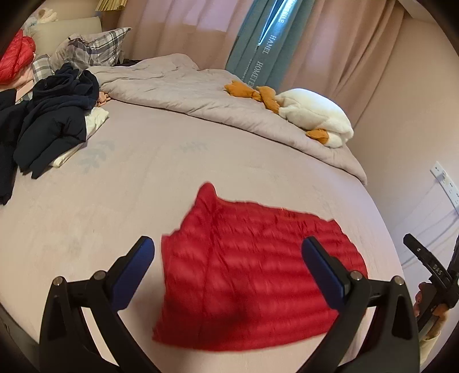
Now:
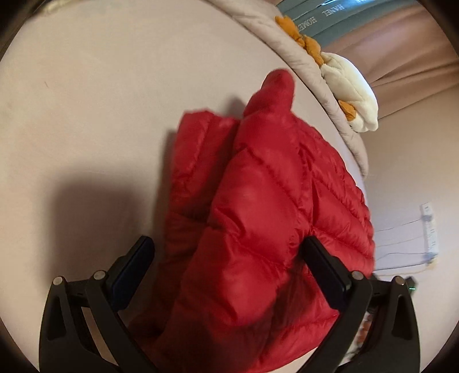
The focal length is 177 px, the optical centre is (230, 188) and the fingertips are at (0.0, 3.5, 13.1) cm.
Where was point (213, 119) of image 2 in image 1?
[177, 235]
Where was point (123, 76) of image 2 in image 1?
[131, 218]
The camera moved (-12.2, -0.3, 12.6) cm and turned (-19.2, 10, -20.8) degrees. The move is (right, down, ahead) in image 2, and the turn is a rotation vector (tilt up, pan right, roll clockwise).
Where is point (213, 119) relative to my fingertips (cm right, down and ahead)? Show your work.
In image 1: (177, 235)
Lens distortion: too large to triangulate
Depth by eye ≈ 12.3 cm
Right of the camera ≈ -1.2 cm
Down from the camera ≈ -5.1 cm
Offset = (right, down, depth) - fingertips = (-1.2, -5.1, 12.3) - (0.0, 3.5, 13.1) = (-1.2, -8.6, -0.8) cm
Would the fingertips close on that exact spot? no
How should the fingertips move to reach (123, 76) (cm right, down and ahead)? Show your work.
In image 1: (131, 218)
Lens distortion: too large to triangulate
Depth by eye ≈ 12.2 cm
Right of the camera ≈ -10.3 cm
Down from the camera ≈ -10.9 cm
Offset = (right, down, depth) - fingertips = (-10.3, -10.9, 12.2) - (0.0, 3.5, 13.1) = (-10.3, -14.4, -0.9) cm
Would the fingertips close on that exact spot? no
